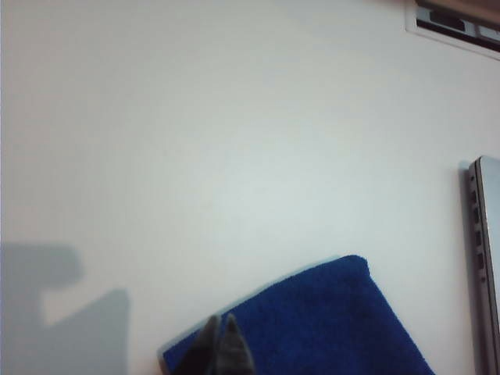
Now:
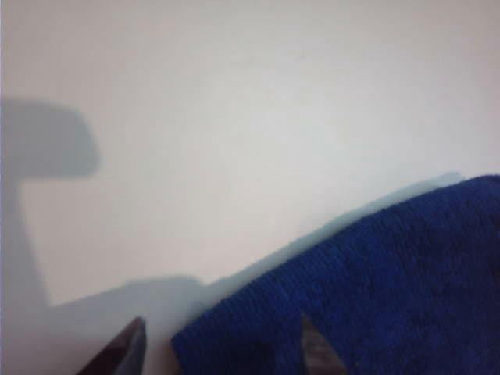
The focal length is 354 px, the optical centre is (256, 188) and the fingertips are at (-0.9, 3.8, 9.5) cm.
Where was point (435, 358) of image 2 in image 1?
[319, 366]
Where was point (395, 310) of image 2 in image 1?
[292, 337]
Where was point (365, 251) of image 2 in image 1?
[271, 302]
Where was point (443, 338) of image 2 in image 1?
[323, 354]
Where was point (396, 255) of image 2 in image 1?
[291, 304]
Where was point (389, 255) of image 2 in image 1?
[287, 304]
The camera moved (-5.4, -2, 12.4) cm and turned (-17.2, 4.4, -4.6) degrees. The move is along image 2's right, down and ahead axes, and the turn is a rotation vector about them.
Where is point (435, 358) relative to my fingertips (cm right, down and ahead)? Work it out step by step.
In image 1: (319, 366)
Lens distortion: small
Corrected for the turn = (319, 366) rotated by (17.2, -4.4, 4.6) degrees = (278, 249)
Disparity in x = 278 - 435 = -157 px
Pixels from centre = 278 - 256 = 22 px
Depth = (focal length * move right - pixels from centre * move ahead) / disparity = (354 * (-5.4) - 22 * 12.4) / (-157) = (-1911.6 - 272.8) / (-157) = -2184.4 / (-157) = 13.9 cm
Right of the camera = (x - centre x) * depth / focal length = (435 - 256) * 13.9 / 354 = 7.0 cm
Down from the camera = (y - centre y) * depth / focal length = (358 - 188) * 13.9 / 354 = 6.7 cm
From the fingertips = (right, down, depth) - fingertips = (7.0, 6.7, 13.9) - (-0.9, 3.8, 9.5) = (7.9, 2.9, 4.4) cm
Between the fingers? no
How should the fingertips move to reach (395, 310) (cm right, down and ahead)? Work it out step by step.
In image 1: (292, 337)
Lens distortion: small
Corrected for the turn = (292, 337) rotated by (17.2, -4.4, 4.6) degrees = (256, 224)
Disparity in x = 256 - 395 = -139 px
Pixels from centre = 256 - 256 = 0 px
Depth = (focal length * move right - pixels from centre * move ahead) / disparity = (354 * (-5.4) - 0 * 12.4) / (-139) = (-1911.6 - 0) / (-139) = -1911.6 / (-139) = 13.8 cm
Right of the camera = (x - centre x) * depth / focal length = (395 - 256) * 13.8 / 354 = 5.4 cm
Down from the camera = (y - centre y) * depth / focal length = (310 - 188) * 13.8 / 354 = 4.8 cm
From the fingertips = (right, down, depth) - fingertips = (5.4, 4.8, 13.8) - (-0.9, 3.8, 9.5) = (6.3, 1.0, 4.3) cm
Between the fingers? no
